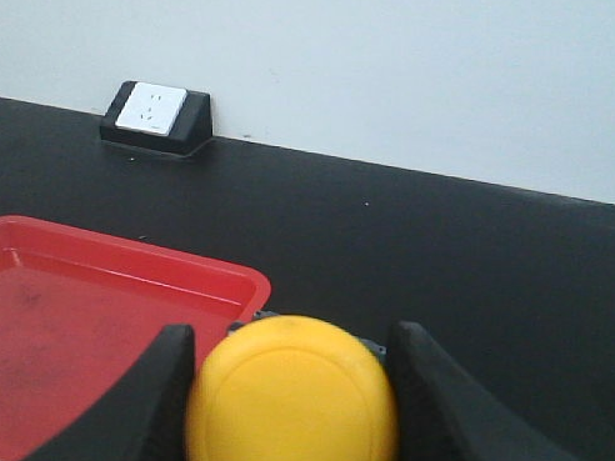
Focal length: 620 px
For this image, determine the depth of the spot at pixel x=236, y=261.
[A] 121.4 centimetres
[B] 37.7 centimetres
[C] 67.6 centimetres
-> C
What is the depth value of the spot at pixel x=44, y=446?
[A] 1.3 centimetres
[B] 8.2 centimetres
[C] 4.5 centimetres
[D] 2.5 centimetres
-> B
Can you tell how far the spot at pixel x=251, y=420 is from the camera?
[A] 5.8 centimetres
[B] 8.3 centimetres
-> B
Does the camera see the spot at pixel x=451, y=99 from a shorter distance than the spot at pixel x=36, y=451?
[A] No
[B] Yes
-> A
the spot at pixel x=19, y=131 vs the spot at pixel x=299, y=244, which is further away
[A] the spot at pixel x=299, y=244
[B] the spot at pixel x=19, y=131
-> B
